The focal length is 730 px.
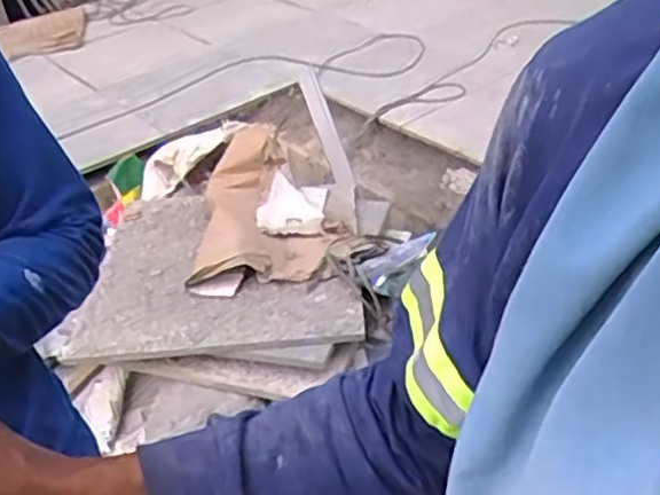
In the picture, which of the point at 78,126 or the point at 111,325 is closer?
the point at 111,325

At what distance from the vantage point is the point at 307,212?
169.8 cm

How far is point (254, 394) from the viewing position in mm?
1425

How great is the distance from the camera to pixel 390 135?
99.88 inches

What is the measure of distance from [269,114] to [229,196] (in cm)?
107.7

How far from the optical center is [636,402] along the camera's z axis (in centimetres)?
18.7

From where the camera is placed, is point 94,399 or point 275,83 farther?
point 275,83

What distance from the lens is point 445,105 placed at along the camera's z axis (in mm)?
2623

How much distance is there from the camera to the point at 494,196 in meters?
0.311

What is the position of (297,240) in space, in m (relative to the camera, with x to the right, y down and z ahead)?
(-0.072, -0.016, 1.613)

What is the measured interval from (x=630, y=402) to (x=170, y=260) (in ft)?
5.004

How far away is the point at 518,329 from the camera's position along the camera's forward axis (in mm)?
236

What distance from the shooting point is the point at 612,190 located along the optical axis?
214 millimetres

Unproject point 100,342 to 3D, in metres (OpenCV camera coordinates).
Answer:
(-0.442, 0.182, 1.428)

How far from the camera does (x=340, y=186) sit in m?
1.858

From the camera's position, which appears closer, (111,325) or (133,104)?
(111,325)

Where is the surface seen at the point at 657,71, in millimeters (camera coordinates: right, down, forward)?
(95, -51, 208)

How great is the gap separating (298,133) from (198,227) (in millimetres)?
977

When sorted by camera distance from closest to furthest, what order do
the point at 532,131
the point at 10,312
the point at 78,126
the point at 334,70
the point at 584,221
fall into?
the point at 584,221 → the point at 532,131 → the point at 10,312 → the point at 78,126 → the point at 334,70

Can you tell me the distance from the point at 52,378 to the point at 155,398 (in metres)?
0.996

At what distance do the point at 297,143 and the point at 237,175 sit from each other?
915 millimetres

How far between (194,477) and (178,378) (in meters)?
1.041

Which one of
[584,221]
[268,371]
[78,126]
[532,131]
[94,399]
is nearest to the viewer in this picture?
[584,221]
